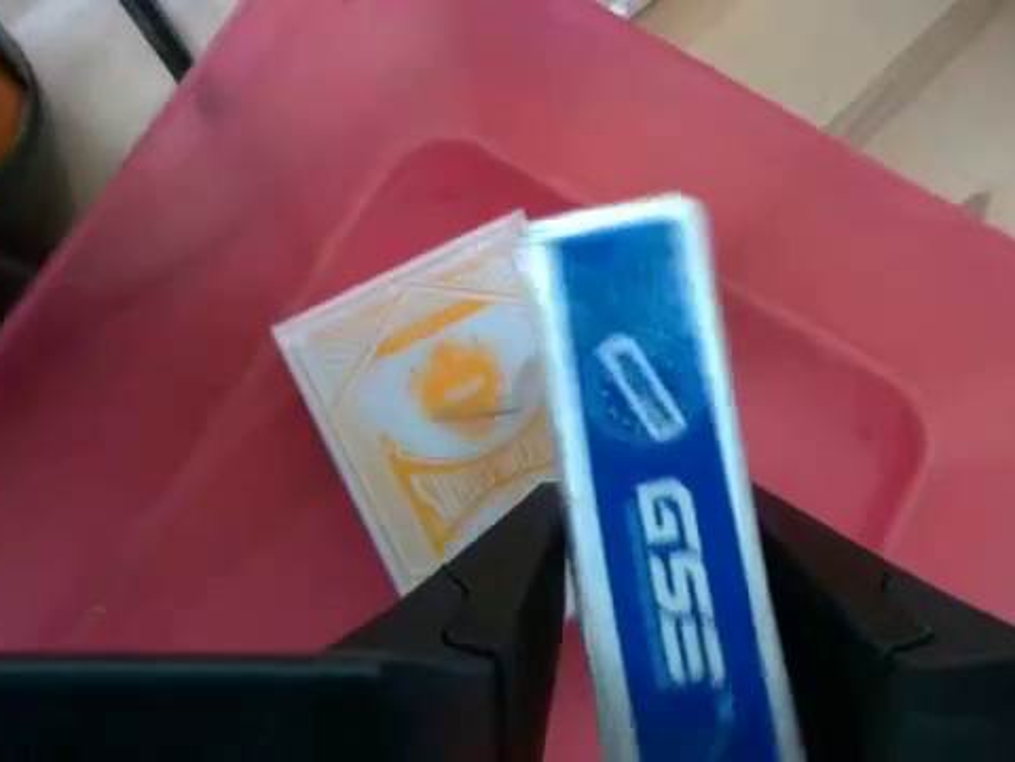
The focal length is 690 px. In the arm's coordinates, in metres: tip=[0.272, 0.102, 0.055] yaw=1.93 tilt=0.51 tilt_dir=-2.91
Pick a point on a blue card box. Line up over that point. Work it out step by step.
Blue card box: pixel (648, 458)
Spot straight below the gripper: (648, 507)
Gap right in the picture ≈ -0.006 m
Gap up in the picture ≈ 0.006 m
Picture right, in the arm's axes = (cos(yaw), sin(yaw)) = (cos(1.93), sin(1.93)) = (-0.352, 0.936)
Picture up, in the arm's axes = (-sin(yaw), cos(yaw)) = (-0.936, -0.352)
Move = gap right × picture right + gap up × picture up = -0.006 × (-0.352, 0.936) + 0.006 × (-0.936, -0.352) = (-0.004, -0.008) m
Goal = tip + move = (0.272, 0.102) + (-0.004, -0.008) = (0.268, 0.094) m
Length of the move = √((-0.004)² + (-0.008)²) = 0.009 m
Lined up already (within 0.02 m)? 0.009 < 0.02, so yes
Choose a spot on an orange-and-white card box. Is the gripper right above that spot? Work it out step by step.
Orange-and-white card box: pixel (432, 413)
Spot straight below the gripper: (648, 507)
Gap right in the picture ≈ -0.043 m
Gap up in the picture ≈ 0.020 m
Picture right, in the arm's axes = (cos(yaw), sin(yaw)) = (cos(1.93), sin(1.93)) = (-0.352, 0.936)
Picture up, in the arm's axes = (-sin(yaw), cos(yaw)) = (-0.936, -0.352)
Move = gap right × picture right + gap up × picture up = -0.043 × (-0.352, 0.936) + 0.020 × (-0.936, -0.352) = (-0.004, -0.047) m
Goal = tip + move = (0.272, 0.102) + (-0.004, -0.047) = (0.268, 0.055) m
Length of the move = √((-0.004)² + (-0.047)²) = 0.047 m
Lined up (within 0.02 m)? 0.047 ≥ 0.02, so no
